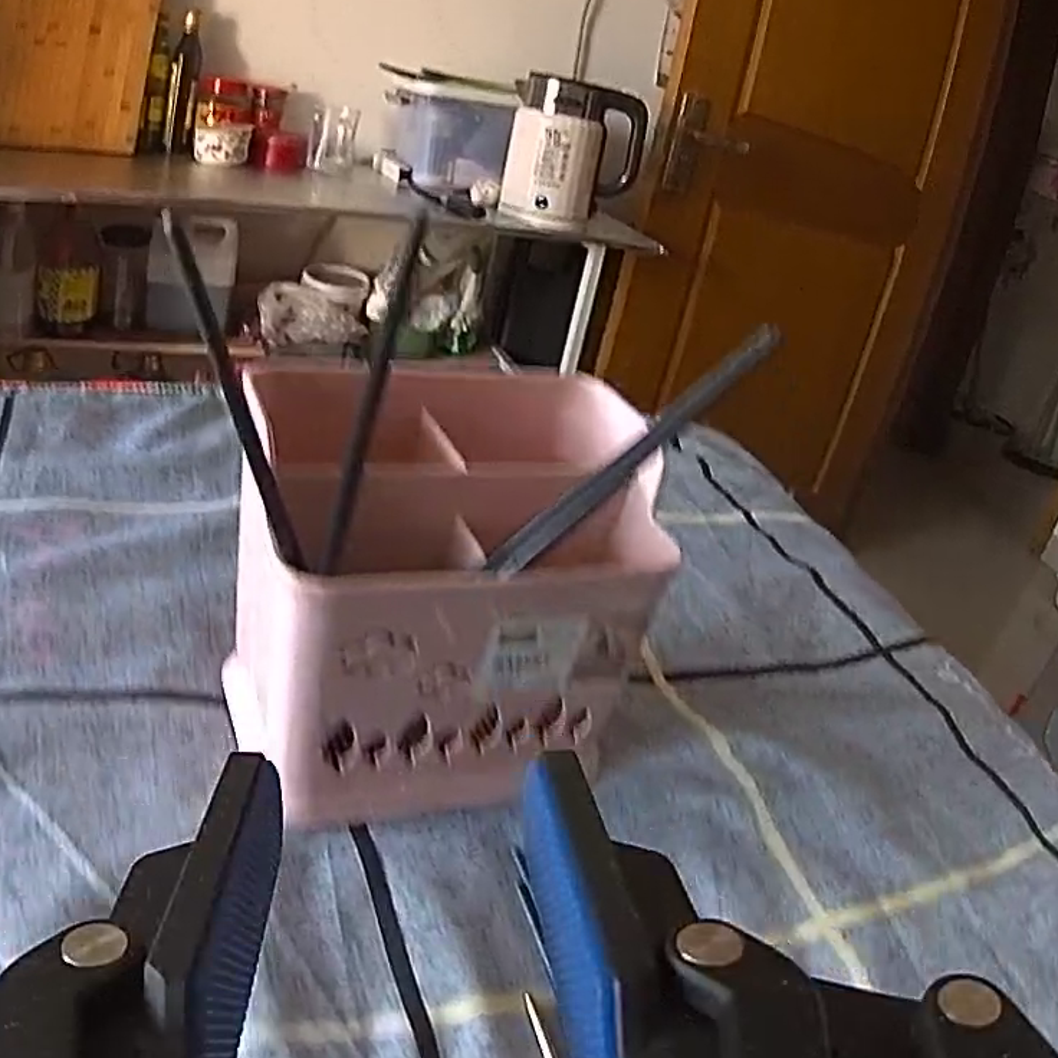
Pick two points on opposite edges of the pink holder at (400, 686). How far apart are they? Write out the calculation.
Real size ≈ 17.2 cm
Edge pixels: (413, 368), (479, 804)
Size in the image = √((479 − 413)² + (804 − 368)²) = 441 px
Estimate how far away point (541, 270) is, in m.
1.612
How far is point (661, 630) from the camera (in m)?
0.452
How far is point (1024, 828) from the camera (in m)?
0.352
